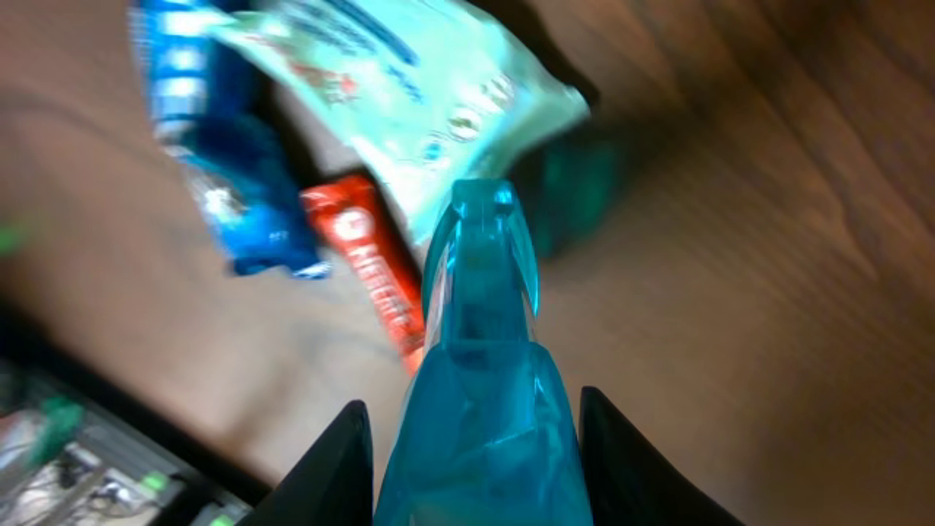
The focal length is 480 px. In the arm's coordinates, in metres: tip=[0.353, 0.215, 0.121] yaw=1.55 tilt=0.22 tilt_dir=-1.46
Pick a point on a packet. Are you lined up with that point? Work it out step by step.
Packet: pixel (424, 82)
Spot straight below the gripper: (528, 213)
Offset right in the image: about -0.037 m
Offset up in the image: about 0.055 m
Image right, in the arm's axes = (cos(yaw), sin(yaw)) = (cos(1.55), sin(1.55)) = (0.021, 1.000)
Image up, in the arm's axes = (-sin(yaw), cos(yaw)) = (-1.000, 0.021)
Move = offset right * image right + offset up * image up = -0.037 * (0.021, 1.000) + 0.055 * (-1.000, 0.021) = (-0.056, -0.036) m
New position = tip + move = (0.353, 0.215) + (-0.056, -0.036) = (0.297, 0.179) m
Length of the move = sqrt((-0.056)^2 + (-0.036)^2) = 0.067 m
Lined up (within 0.02 m)? 0.067 >= 0.02, so no
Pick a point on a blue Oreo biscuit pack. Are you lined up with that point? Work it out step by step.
Blue Oreo biscuit pack: pixel (199, 79)
Spot straight below the gripper: (528, 213)
Offset right in the image: about -0.124 m
Offset up in the image: about 0.055 m
Image right, in the arm's axes = (cos(yaw), sin(yaw)) = (cos(1.55), sin(1.55)) = (0.021, 1.000)
Image up, in the arm's axes = (-sin(yaw), cos(yaw)) = (-1.000, 0.021)
Move = offset right * image right + offset up * image up = -0.124 * (0.021, 1.000) + 0.055 * (-1.000, 0.021) = (-0.058, -0.123) m
New position = tip + move = (0.353, 0.215) + (-0.058, -0.123) = (0.295, 0.092) m
Length of the move = sqrt((-0.058)^2 + (-0.123)^2) = 0.136 m
Lined up (within 0.02 m)? 0.136 >= 0.02, so no
